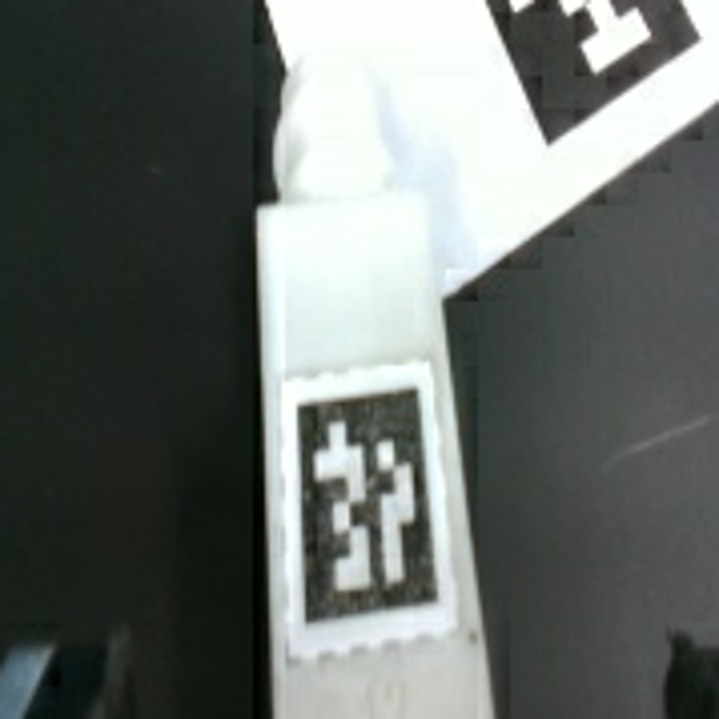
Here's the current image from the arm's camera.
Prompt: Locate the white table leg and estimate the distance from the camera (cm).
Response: <351, 399>, 10 centimetres

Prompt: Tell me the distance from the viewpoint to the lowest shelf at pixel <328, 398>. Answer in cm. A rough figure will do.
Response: Can't see any lowest shelf.

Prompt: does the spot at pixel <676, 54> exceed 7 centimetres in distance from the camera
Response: Yes.

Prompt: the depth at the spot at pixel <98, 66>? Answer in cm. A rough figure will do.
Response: Approx. 16 centimetres.

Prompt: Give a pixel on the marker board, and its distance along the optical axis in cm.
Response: <584, 58>, 16 centimetres

